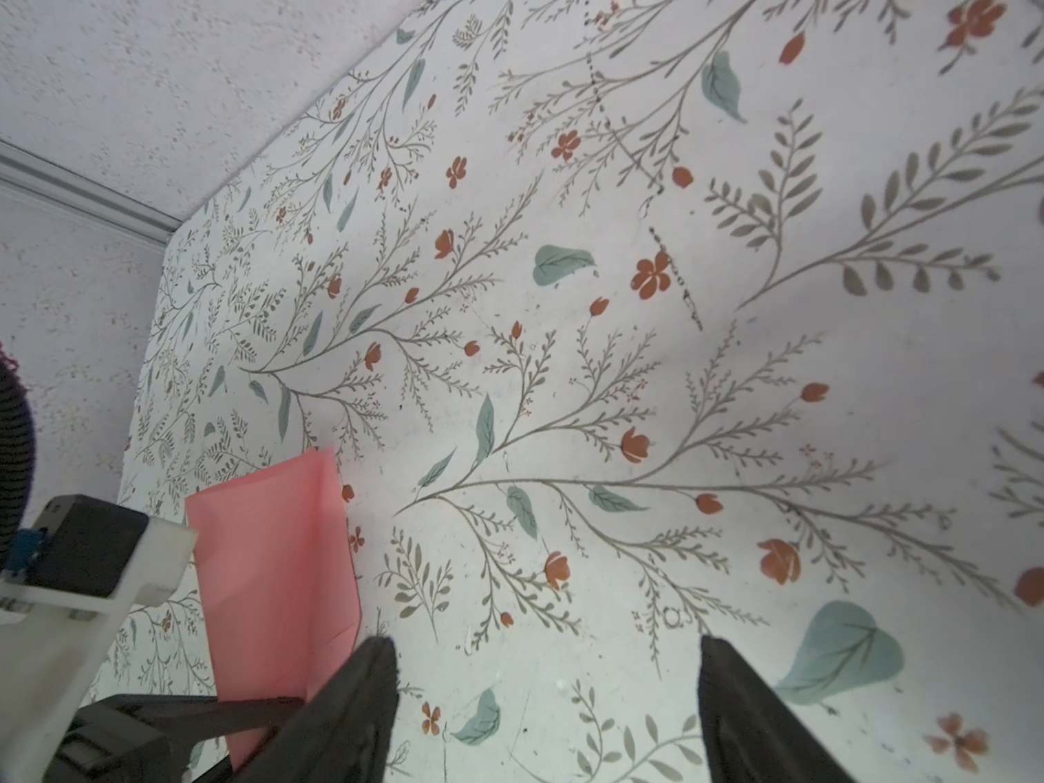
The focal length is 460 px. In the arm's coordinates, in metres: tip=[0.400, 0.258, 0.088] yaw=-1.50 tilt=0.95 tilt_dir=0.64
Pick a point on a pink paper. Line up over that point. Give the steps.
Pink paper: pixel (278, 589)
Where the gripper would land: (673, 621)
Offset right in the picture: about -0.195 m
Offset up in the picture: about 0.004 m
Picture right, in the arm's axes = (cos(yaw), sin(yaw)) = (cos(-1.50), sin(-1.50)) = (0.071, -0.997)
Picture up, in the arm's axes = (-sin(yaw), cos(yaw)) = (0.997, 0.071)
Move = offset right * picture right + offset up * picture up = -0.195 * (0.071, -0.997) + 0.004 * (0.997, 0.071) = (-0.010, 0.195) m
Target = tip + move = (0.400, 0.258) + (-0.010, 0.195) = (0.390, 0.453) m
Length of the move = sqrt((-0.010)^2 + 0.195^2) = 0.195 m
Already lined up (within 0.02 m)? 0.195 >= 0.02, so no
